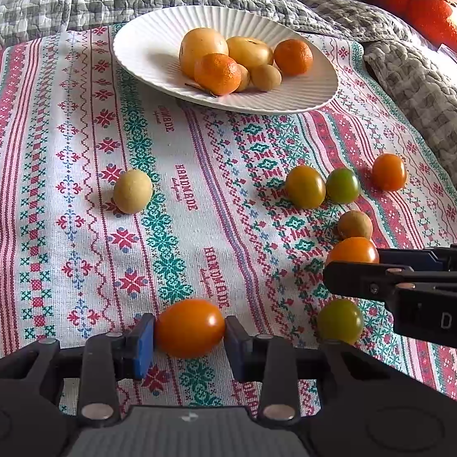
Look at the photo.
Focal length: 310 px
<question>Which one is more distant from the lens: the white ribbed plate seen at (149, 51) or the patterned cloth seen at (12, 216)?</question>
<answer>That would be the white ribbed plate.</answer>
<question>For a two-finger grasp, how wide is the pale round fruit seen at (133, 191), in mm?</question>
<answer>Probably around 25 mm.</answer>
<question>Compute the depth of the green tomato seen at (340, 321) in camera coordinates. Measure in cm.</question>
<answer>Close to 15.6 cm.</answer>
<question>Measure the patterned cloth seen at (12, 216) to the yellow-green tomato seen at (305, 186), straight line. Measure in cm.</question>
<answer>It's about 19.8 cm.</answer>
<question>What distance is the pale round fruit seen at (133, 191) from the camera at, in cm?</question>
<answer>The depth is 18.5 cm.</answer>
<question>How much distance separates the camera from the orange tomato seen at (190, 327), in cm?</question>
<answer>The orange tomato seen at (190, 327) sits about 14.0 cm away.</answer>
